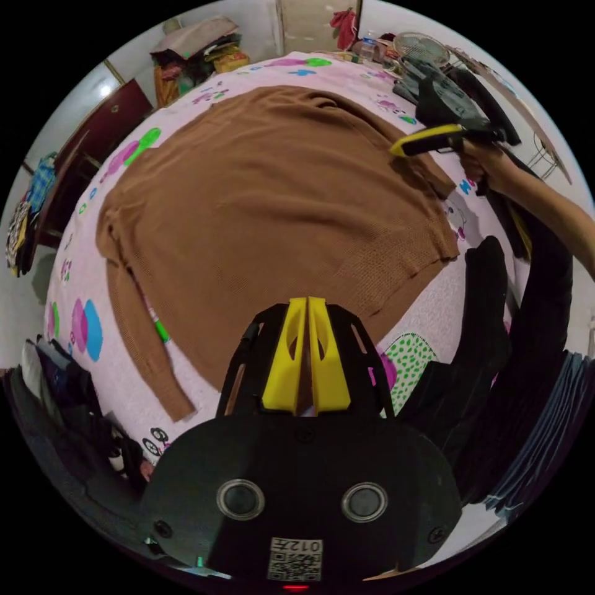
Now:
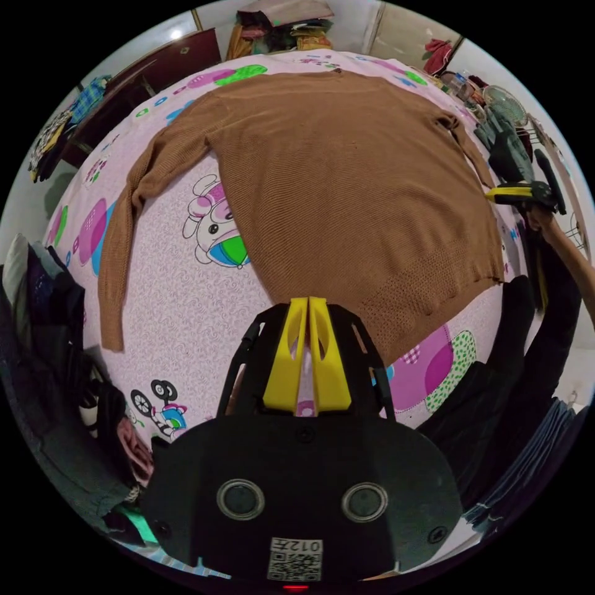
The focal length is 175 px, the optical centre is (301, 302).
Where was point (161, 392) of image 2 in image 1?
[158, 436]
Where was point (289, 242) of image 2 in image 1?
[187, 320]
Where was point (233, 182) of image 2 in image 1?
[144, 279]
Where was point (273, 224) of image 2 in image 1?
[175, 308]
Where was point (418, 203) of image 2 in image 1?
[298, 226]
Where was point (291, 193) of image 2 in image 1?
[179, 276]
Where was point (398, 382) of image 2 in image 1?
hidden
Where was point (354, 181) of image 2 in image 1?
[224, 239]
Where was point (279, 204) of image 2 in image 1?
[174, 289]
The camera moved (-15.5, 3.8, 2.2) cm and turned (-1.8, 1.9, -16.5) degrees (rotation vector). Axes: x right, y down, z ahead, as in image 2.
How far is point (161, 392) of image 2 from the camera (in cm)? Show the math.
In image 1: (158, 436)
Lens distortion: too large to triangulate
Depth: about 19.5 cm
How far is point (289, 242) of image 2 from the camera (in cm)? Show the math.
In image 1: (187, 320)
Lens distortion: too large to triangulate
Depth: about 19.1 cm
